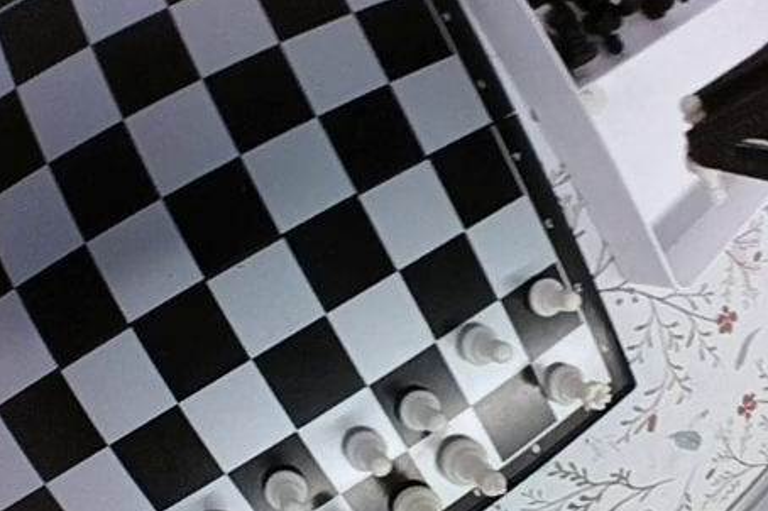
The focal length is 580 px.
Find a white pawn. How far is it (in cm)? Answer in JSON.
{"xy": [550, 300], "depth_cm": 23.1}
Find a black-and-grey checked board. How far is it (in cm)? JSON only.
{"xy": [219, 158], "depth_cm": 18.9}
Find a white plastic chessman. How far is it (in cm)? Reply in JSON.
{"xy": [415, 508], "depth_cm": 20.8}
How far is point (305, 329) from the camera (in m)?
0.201
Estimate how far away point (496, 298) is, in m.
0.231
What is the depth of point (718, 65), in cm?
30.3
